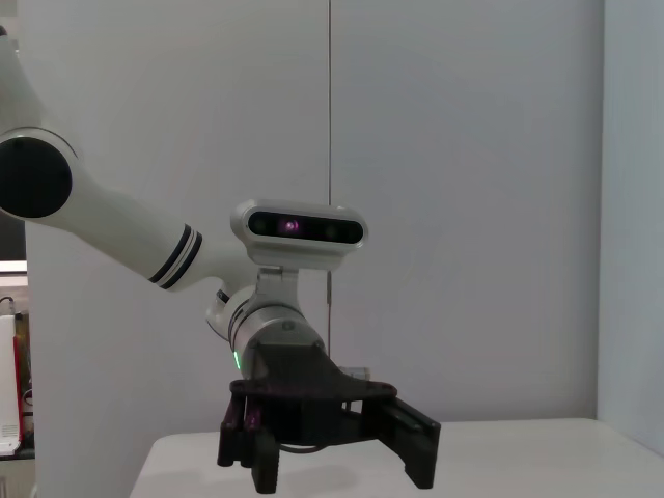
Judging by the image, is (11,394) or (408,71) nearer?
(408,71)

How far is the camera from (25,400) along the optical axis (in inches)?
71.09

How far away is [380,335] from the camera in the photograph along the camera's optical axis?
78.9 cm

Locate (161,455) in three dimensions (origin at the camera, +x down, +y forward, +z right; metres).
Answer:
(0.220, 0.679, -0.190)

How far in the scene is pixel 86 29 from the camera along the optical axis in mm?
695

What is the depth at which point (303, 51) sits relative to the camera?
2.413ft

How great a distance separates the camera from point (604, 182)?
802 millimetres

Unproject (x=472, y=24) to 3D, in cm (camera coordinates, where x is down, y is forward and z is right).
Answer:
(-27.4, 76.7, 16.2)

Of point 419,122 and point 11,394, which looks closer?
point 419,122

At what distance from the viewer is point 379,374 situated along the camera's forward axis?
0.795 meters

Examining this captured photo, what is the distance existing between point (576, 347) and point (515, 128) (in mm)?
299

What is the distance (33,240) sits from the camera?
716mm

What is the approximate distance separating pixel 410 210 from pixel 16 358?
4.752 ft

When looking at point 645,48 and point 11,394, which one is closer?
point 645,48

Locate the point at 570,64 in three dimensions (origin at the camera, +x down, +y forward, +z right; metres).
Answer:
(-0.232, 0.793, 0.289)

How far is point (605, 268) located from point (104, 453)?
656mm

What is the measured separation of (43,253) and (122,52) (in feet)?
0.799

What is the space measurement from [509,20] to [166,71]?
0.415 metres

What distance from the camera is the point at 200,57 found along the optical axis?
71.7cm

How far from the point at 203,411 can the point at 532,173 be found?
0.505 m

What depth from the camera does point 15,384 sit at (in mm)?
1777
